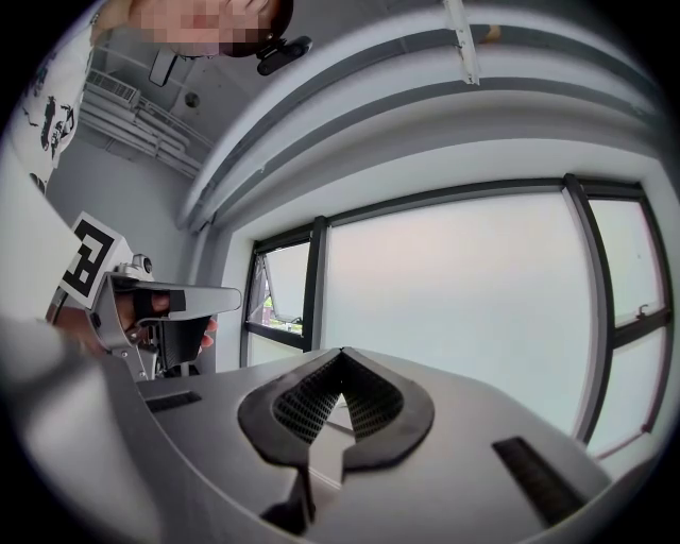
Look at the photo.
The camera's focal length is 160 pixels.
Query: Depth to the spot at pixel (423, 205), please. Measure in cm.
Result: 84 centimetres
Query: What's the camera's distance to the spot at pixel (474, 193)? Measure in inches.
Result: 27 inches
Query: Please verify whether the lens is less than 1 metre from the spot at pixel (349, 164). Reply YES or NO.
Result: YES
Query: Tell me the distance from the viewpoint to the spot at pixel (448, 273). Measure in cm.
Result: 71 centimetres
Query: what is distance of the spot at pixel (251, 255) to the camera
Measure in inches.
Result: 60 inches
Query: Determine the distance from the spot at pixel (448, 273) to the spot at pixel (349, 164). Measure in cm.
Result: 76 centimetres
